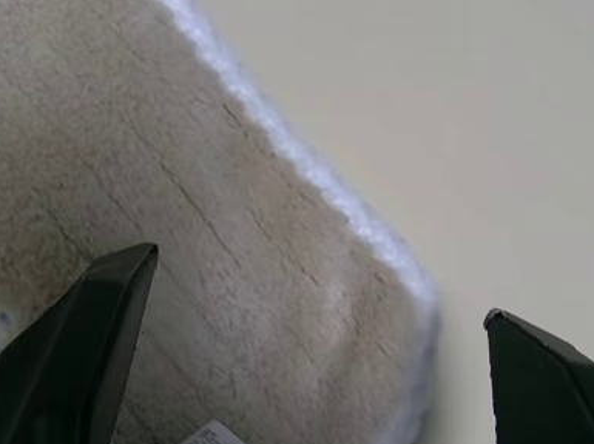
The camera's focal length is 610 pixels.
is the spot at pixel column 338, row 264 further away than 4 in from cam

yes

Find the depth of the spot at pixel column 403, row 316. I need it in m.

Roughly 0.157 m.

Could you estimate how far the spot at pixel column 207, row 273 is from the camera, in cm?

Approximately 14.8 cm.

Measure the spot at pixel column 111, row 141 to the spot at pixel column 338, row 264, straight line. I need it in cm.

Roughly 6.5 cm.

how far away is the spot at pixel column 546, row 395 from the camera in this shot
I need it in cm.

10.2 cm, roughly.

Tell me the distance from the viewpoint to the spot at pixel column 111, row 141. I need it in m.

That's 0.152 m.

